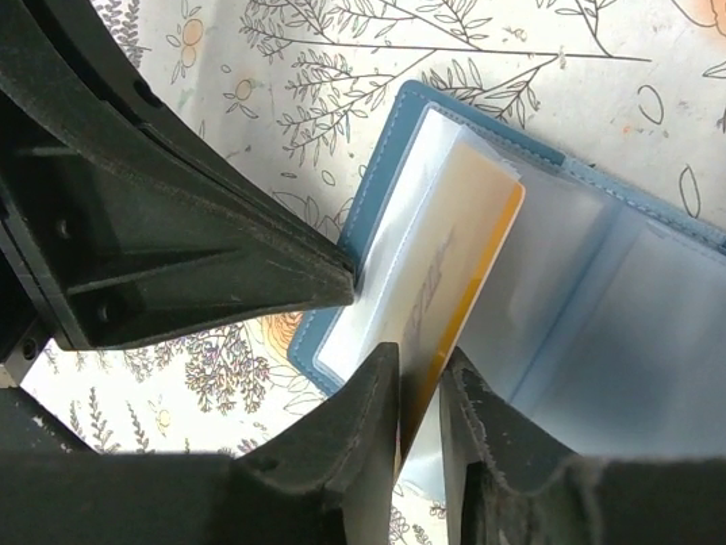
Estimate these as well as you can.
1. The spot at x=356, y=341 or the spot at x=102, y=429, farther from camera? Format: JSON
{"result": "spot at x=102, y=429"}
2. The spot at x=644, y=148: less than 21 cm from camera? Format: JSON
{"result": true}
3. depth from camera for the spot at x=663, y=302
Use cm. A rough figure will do. Format: JSON
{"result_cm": 14}
